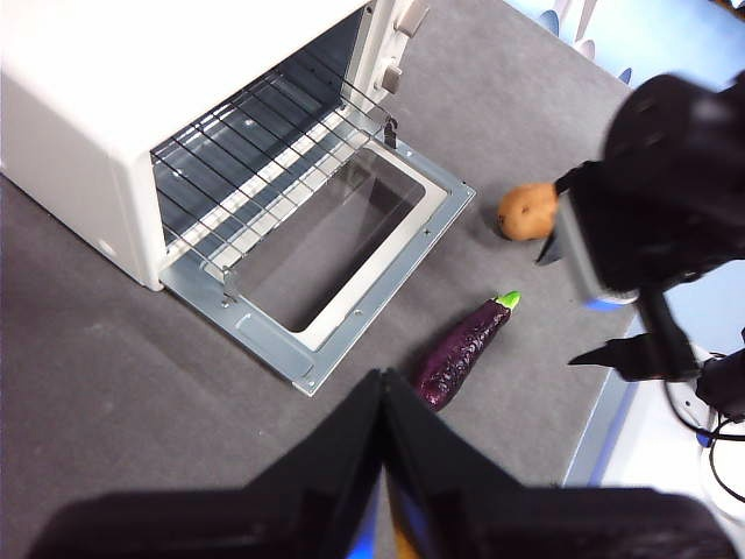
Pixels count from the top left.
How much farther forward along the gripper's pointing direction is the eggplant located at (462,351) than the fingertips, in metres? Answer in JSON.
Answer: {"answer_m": 0.333}
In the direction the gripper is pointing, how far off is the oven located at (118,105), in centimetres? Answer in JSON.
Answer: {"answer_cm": 22.2}
